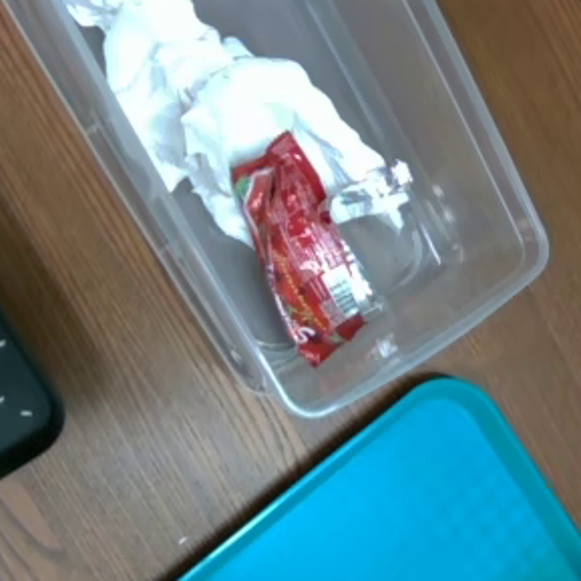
Q: To pick up the red wrapper, how wide is it across?
A: 0.048 m
Q: What's your best estimate of how long the red wrapper is?
A: 0.123 m
